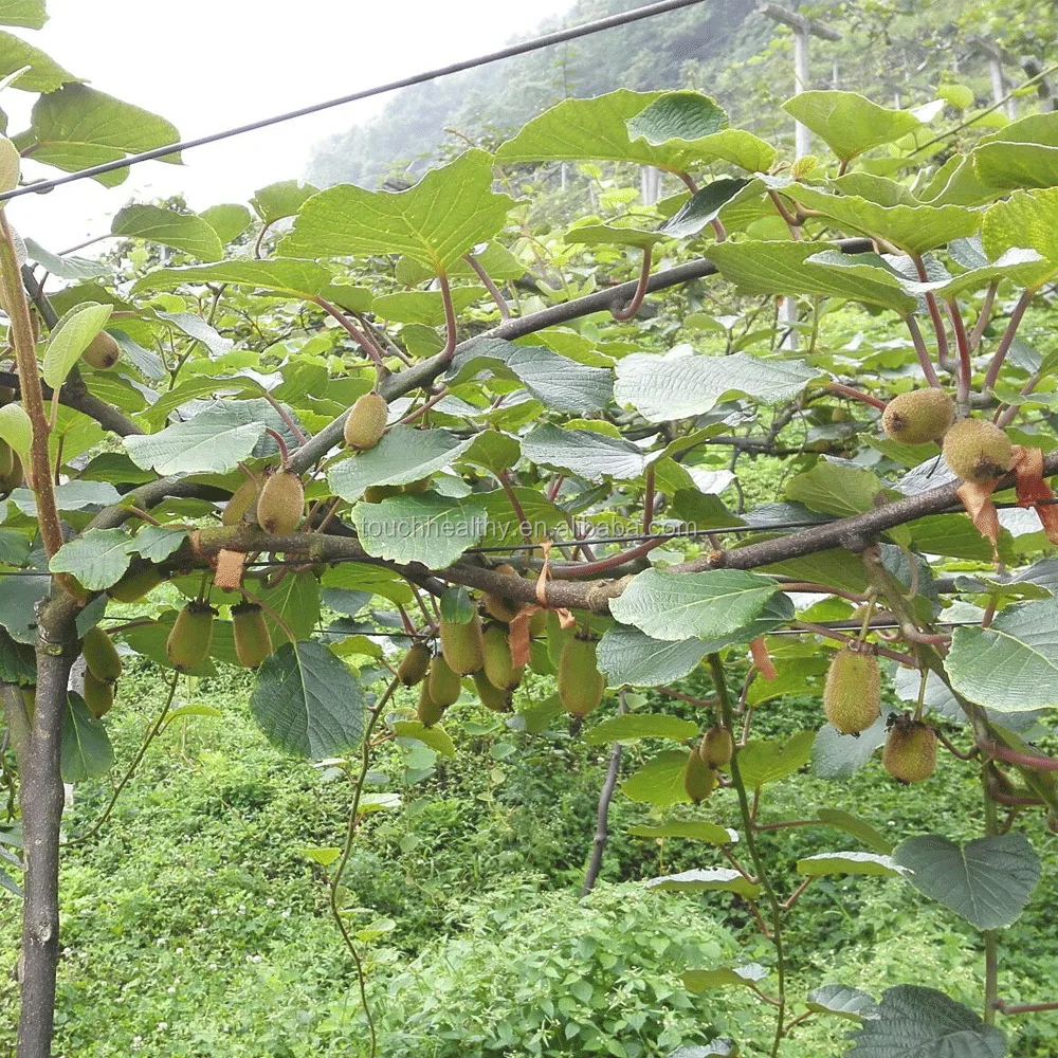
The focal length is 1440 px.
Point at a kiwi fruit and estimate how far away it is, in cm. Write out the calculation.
Location: (853, 689)
Opposite edges: (850, 733), (856, 641)
Apparent span = sqrt((856 - 850)^2 + (733 - 641)^2) = 92 px
True span ≈ 6.5 cm
Depth = focal length * true span / apparent span = 1440 * 6.5 / 92 = 101.7 cm
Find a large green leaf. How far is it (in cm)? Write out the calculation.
Location: (404, 218)
Opposite edges: (284, 239), (510, 199)
Apparent span = sqrt((510 - 284)^2 + (239 - 199)^2) = 230 px
True span ≈ 16.1 cm
Depth = focal length * true span / apparent span = 1440 * 16.1 / 230 = 100.8 cm
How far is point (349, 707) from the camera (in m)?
1.203
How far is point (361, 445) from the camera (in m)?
1.054
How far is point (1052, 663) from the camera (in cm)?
88.5
